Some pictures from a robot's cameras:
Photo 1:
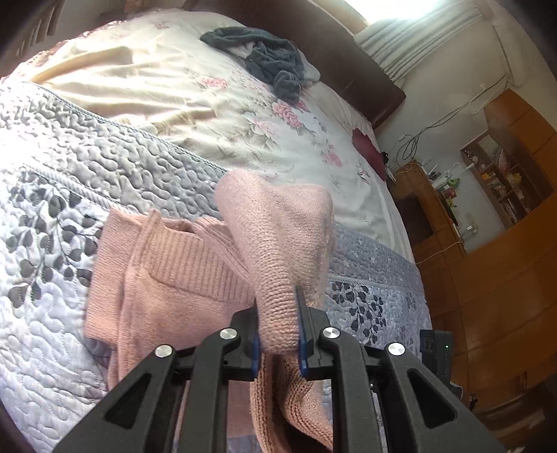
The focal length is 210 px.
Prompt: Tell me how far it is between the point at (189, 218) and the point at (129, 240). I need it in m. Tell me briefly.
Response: Around 0.12 m.

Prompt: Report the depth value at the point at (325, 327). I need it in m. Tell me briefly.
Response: Its depth is about 0.09 m.

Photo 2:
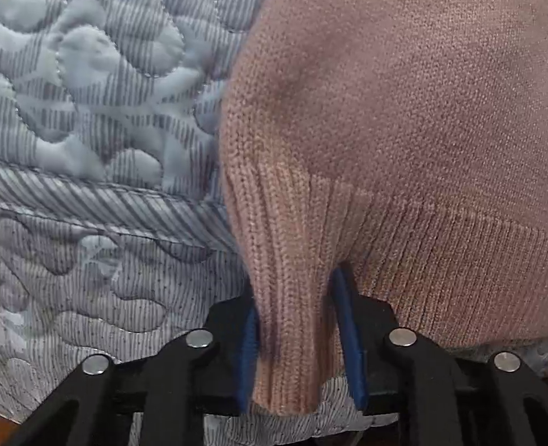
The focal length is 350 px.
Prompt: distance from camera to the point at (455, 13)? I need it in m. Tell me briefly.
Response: About 0.11 m from the camera.

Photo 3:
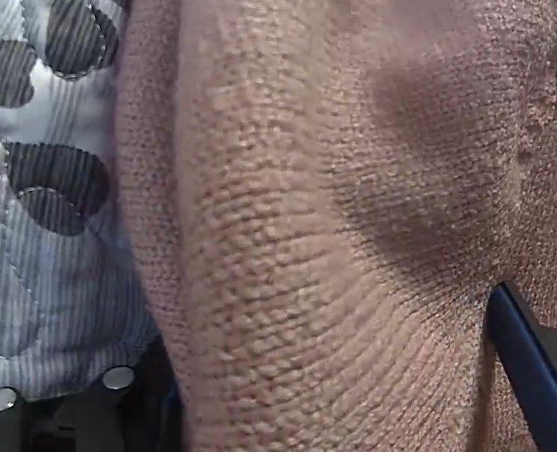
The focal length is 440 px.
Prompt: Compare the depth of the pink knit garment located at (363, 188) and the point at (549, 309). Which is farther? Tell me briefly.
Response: It's the point at (549, 309).

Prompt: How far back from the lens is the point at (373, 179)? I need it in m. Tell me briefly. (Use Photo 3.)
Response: Estimated at 0.09 m.

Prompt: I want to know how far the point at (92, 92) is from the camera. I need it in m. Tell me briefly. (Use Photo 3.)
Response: 0.10 m.

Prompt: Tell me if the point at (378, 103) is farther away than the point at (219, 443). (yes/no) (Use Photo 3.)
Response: yes

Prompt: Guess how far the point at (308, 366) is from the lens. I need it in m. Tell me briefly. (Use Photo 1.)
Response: It's about 0.06 m away.

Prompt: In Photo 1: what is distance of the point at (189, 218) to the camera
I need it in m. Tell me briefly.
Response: Close to 0.31 m.

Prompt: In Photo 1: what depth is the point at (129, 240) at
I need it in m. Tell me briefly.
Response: Its depth is about 0.20 m.

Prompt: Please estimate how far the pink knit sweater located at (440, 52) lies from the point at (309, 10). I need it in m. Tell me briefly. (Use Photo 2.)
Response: 0.06 m

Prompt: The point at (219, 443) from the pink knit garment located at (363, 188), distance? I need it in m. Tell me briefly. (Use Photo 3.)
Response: That's roughly 0.05 m.

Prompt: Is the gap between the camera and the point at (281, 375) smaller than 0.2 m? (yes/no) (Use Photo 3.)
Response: yes

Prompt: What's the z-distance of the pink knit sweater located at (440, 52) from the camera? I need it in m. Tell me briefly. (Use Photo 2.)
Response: About 0.11 m from the camera.

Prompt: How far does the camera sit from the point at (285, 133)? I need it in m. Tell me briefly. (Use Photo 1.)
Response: That's 0.63 m.

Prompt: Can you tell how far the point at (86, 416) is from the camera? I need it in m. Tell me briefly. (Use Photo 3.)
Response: 0.08 m.

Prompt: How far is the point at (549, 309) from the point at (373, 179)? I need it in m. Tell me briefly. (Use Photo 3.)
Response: About 0.08 m, straight-line.

